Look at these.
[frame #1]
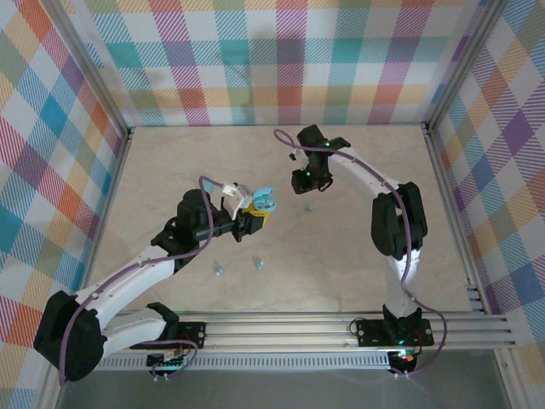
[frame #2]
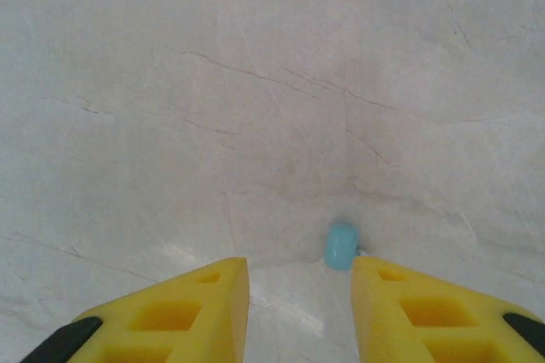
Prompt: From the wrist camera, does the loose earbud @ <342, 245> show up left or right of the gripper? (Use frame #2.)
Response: right

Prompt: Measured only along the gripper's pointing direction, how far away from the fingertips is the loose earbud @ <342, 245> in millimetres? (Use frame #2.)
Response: 65

